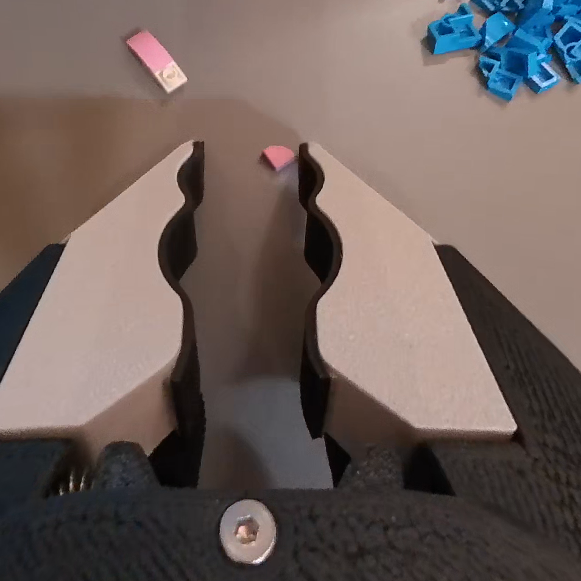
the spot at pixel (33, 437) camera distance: 6.6 centimetres
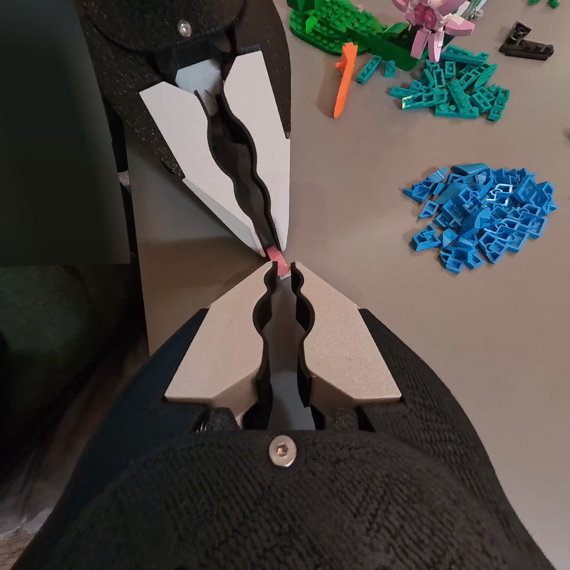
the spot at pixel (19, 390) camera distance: 15.9 centimetres
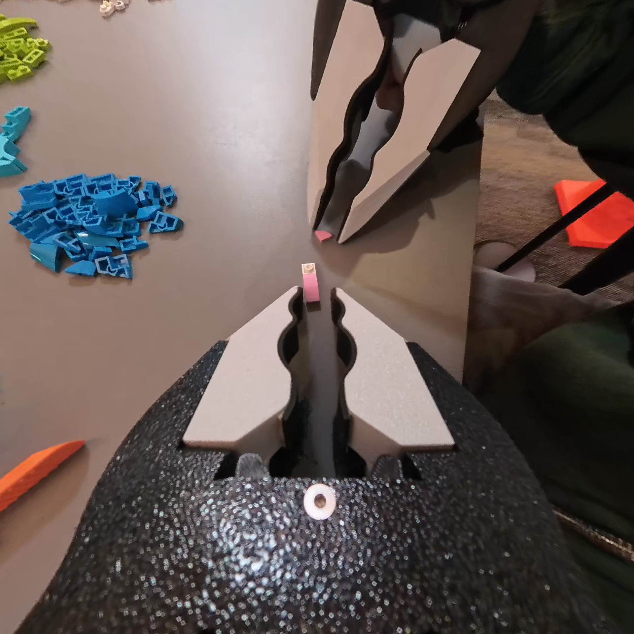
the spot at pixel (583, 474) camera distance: 12.4 centimetres
